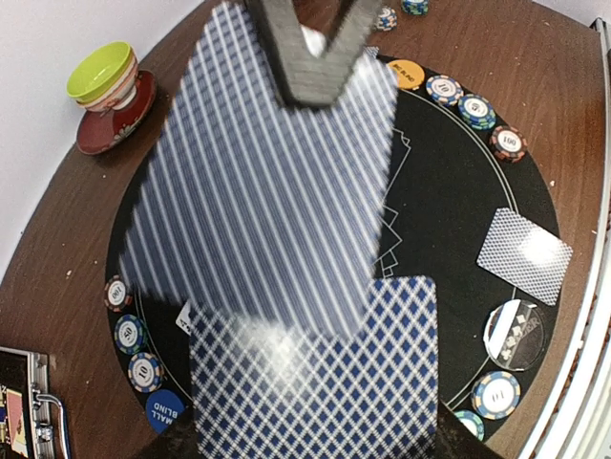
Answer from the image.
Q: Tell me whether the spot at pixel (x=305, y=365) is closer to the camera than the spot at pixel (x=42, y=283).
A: Yes.
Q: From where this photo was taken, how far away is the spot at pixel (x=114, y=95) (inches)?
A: About 13.7 inches.
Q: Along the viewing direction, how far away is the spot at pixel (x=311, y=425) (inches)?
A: About 2.7 inches.
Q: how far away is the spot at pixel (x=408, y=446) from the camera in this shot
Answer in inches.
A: About 2.6 inches.
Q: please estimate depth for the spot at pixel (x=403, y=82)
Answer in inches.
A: About 12.8 inches.
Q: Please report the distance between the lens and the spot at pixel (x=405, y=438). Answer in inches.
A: About 2.6 inches.
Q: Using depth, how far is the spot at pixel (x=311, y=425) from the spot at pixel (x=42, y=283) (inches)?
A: About 18.5 inches.
